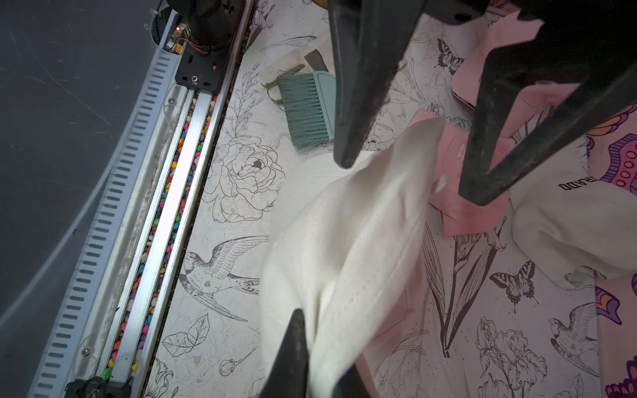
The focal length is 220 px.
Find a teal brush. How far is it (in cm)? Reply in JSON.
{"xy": [308, 90], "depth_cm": 38.1}
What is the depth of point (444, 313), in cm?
36.5
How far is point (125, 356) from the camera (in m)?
0.303
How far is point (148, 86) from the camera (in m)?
0.368
